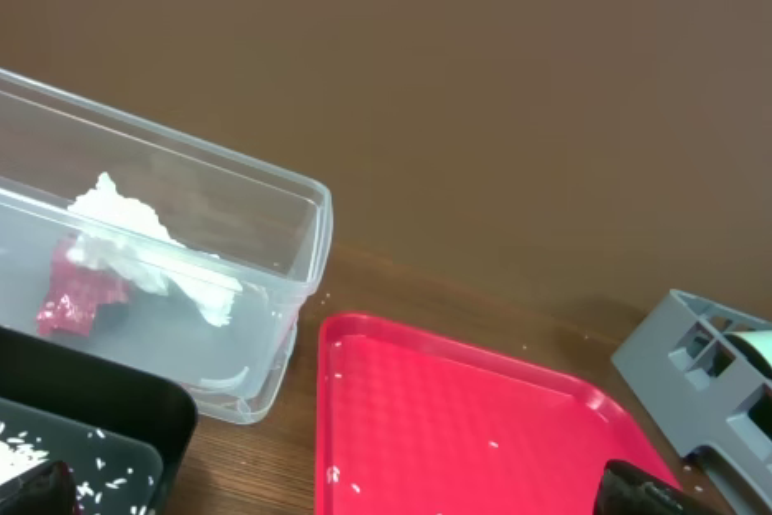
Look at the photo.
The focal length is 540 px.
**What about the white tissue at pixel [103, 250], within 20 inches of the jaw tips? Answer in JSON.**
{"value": true}

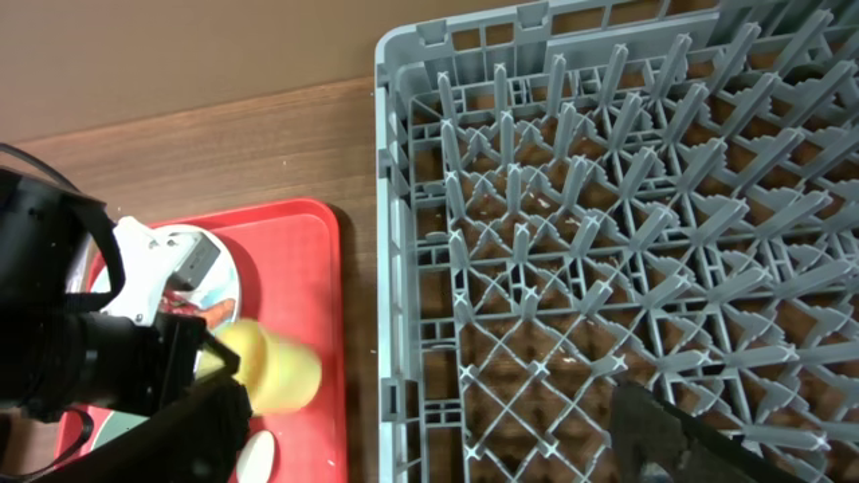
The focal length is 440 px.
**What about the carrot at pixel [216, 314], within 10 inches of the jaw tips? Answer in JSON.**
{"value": false}

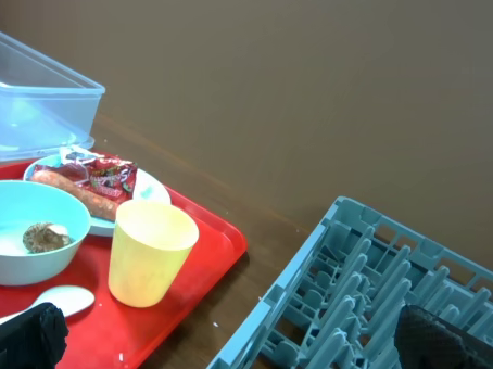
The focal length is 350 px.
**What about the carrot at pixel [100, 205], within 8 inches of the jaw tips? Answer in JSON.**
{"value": false}

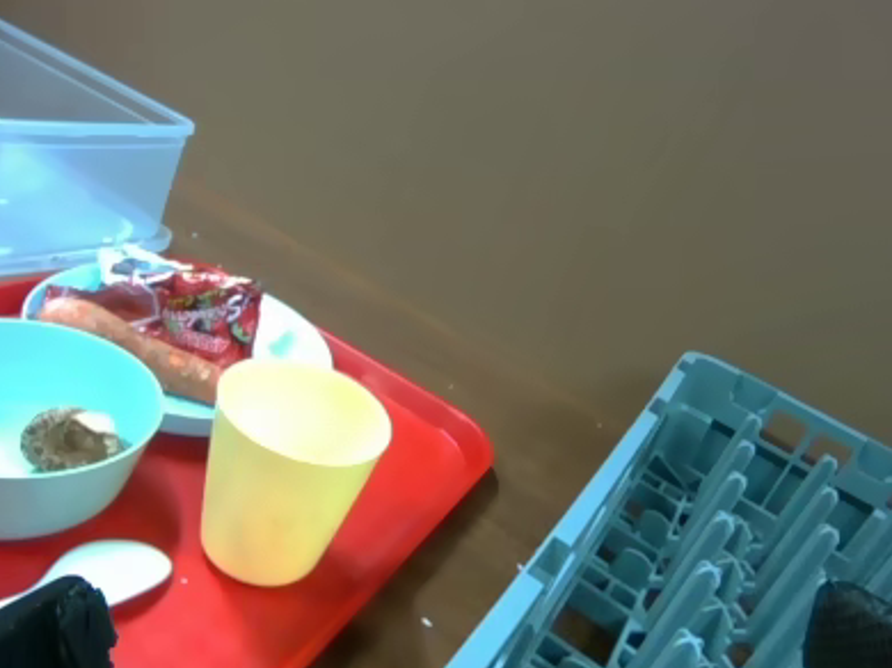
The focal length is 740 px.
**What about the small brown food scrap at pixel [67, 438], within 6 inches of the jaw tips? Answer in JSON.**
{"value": false}

